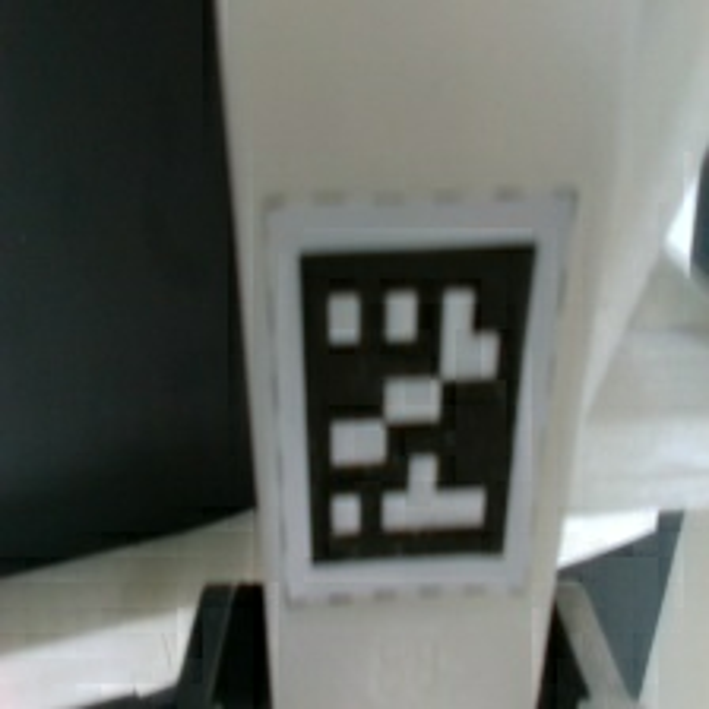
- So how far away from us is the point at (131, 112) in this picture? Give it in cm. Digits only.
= 18.0
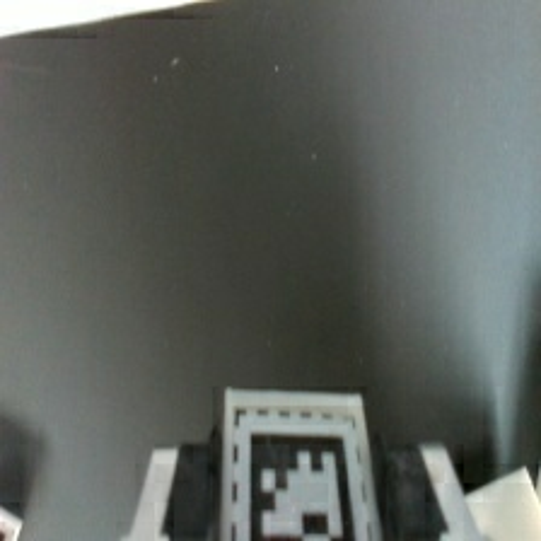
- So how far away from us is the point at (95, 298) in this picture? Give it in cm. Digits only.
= 17.3
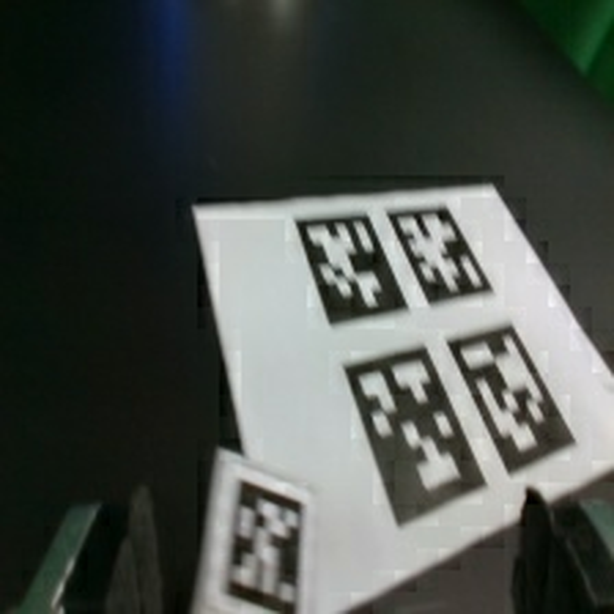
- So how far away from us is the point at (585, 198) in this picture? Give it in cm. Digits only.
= 33.9
